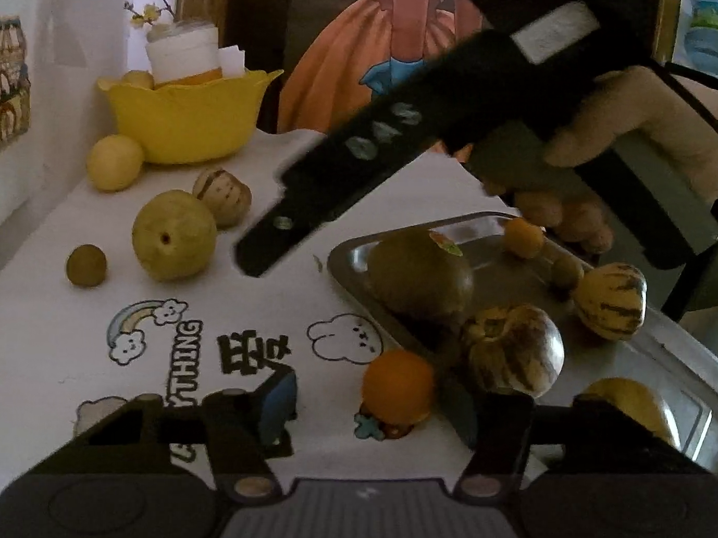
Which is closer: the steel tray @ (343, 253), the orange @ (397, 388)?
the orange
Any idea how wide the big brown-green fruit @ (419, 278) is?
approx. 6.1 cm
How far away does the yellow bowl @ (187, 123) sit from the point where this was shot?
approx. 32.7 cm
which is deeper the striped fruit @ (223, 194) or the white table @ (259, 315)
the striped fruit
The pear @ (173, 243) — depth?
approx. 19.1 cm
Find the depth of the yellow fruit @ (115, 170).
approx. 29.6 cm
